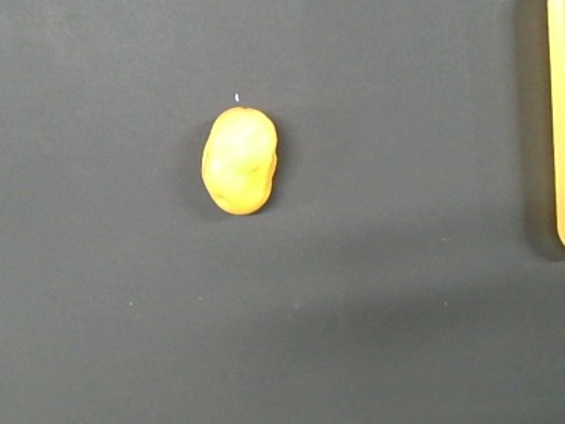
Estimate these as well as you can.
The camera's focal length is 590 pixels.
the spot at pixel <195, 338> depth	565mm.
potato (x, y)	<240, 163>
